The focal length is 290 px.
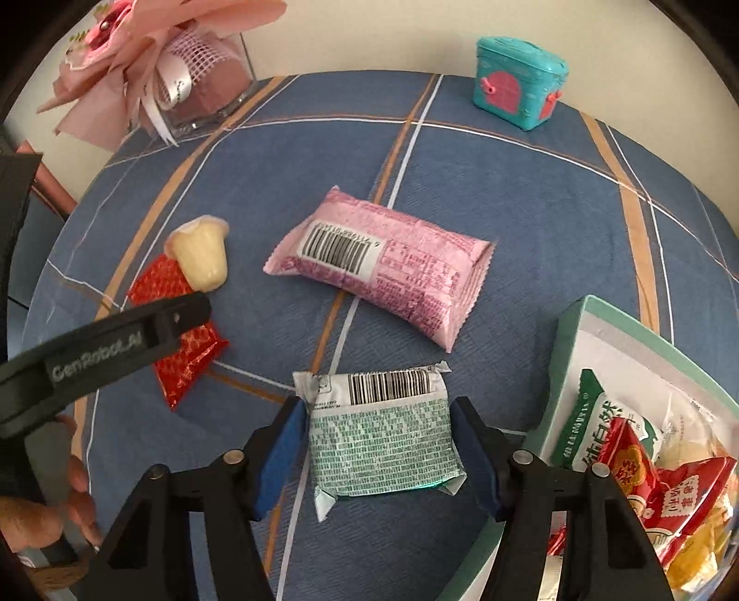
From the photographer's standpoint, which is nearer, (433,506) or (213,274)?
(433,506)

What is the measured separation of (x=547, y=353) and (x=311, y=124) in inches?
10.44

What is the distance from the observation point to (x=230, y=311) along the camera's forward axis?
15.7cm

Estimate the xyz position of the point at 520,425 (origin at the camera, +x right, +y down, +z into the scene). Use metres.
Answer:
(0.073, 0.050, 0.123)

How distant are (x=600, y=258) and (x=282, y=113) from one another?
0.323m

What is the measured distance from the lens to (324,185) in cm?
18.1

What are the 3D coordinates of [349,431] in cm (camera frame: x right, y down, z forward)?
(-0.9, 3.7, 9.5)

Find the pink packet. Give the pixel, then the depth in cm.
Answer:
(383, 267), 12.3 cm

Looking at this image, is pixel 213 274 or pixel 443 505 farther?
pixel 213 274

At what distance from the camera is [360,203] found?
134 mm

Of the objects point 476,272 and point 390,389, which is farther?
point 476,272

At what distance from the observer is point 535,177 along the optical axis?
0.559 ft

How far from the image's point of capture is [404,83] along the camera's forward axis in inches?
9.32

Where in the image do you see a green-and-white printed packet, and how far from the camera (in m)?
[383,444], 0.094 m

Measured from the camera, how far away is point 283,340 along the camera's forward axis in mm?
149

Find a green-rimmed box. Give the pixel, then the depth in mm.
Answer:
[566,351], 109 mm

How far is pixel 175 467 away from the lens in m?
0.128

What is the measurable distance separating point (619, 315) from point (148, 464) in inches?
11.67

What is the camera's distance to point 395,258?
0.123 meters

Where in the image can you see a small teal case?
(520, 81)

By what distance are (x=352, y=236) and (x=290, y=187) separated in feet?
0.319
